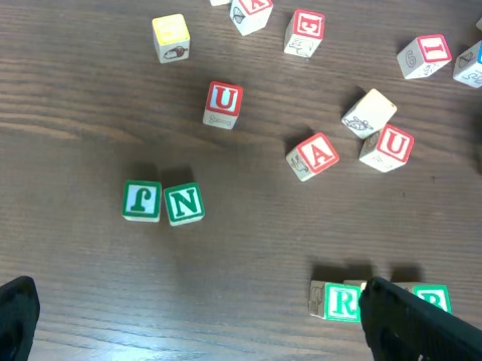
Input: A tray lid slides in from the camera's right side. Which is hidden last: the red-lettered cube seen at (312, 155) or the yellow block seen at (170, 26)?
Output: the yellow block
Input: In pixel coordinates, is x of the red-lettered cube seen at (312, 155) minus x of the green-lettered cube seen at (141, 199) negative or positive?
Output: positive
